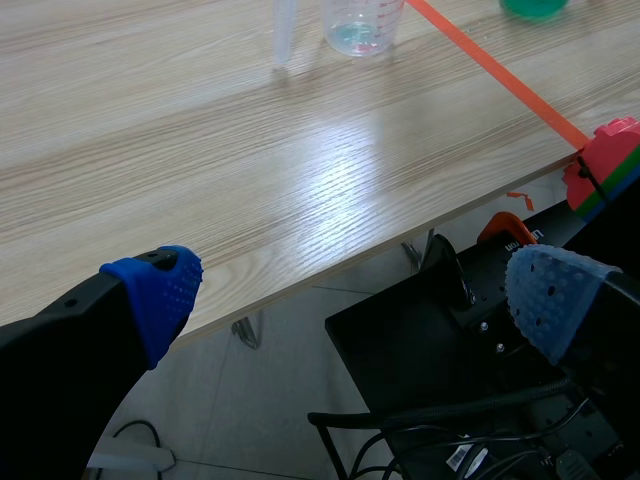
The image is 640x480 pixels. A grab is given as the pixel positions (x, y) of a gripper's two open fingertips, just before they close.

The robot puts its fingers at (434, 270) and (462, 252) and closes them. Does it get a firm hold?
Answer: Yes

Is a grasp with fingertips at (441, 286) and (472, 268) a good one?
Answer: Yes

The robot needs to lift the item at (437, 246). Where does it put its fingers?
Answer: [[442, 274], [463, 262]]

